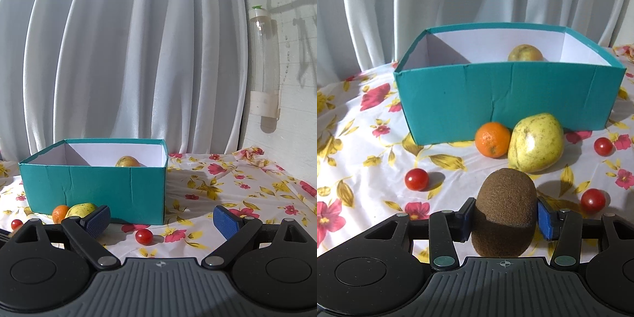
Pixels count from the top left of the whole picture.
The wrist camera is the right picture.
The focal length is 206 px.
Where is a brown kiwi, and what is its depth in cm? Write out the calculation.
Position in the image: (505, 206)
Edges: (475, 209), (536, 218)
Apparent span = sqrt((536 - 475)**2 + (218 - 209)**2) = 62 px
Real span ~ 3.8 cm
Distance from the camera = focal length * real span / apparent span = 206 * 3.8 / 62 = 12.6 cm
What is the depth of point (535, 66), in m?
0.201
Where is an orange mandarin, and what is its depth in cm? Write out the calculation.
Position in the image: (492, 139)
Edges: (488, 157), (496, 122)
Apparent span = sqrt((496 - 488)**2 + (157 - 122)**2) = 36 px
Real span ~ 4.1 cm
Distance from the camera = focal length * real span / apparent span = 206 * 4.1 / 36 = 23.5 cm
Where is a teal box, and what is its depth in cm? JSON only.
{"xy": [503, 99], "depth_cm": 22.7}
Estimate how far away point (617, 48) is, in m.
0.534
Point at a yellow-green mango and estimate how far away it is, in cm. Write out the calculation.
Position in the image: (535, 141)
Edges: (535, 114), (535, 172)
Apparent span = 172 - 114 = 58 px
Real span ~ 6.2 cm
Distance from the camera = focal length * real span / apparent span = 206 * 6.2 / 58 = 22.0 cm
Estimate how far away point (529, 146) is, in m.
0.207
